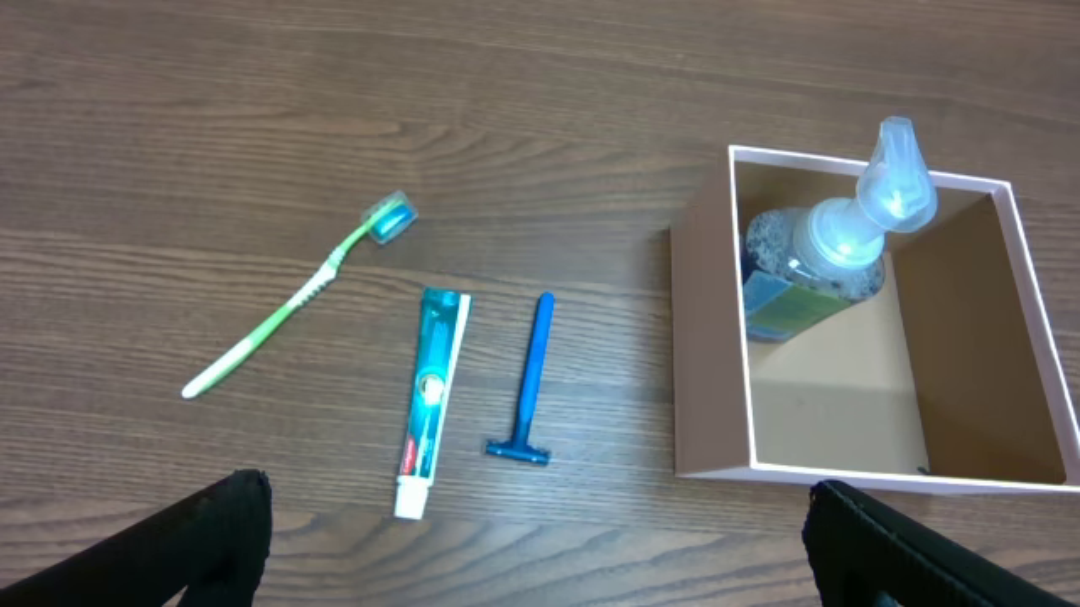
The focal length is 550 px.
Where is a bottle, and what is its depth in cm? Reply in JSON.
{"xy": [824, 250], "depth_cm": 28.6}
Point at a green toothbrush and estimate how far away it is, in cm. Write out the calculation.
Location: (302, 295)
Edge pixels: (183, 388), (409, 201)
Apparent size = √((409 - 183)² + (388 - 201)²) = 293 px
Actual size ≈ 18.6 cm
Depth = focal length × actual size / apparent size = 550 × 18.6 / 293 = 34.9 cm
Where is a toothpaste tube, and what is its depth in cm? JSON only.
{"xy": [432, 400], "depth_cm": 33.6}
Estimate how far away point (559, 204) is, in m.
0.414
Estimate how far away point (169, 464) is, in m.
0.322
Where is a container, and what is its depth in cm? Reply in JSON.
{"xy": [712, 365], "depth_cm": 31.3}
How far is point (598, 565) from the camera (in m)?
0.332
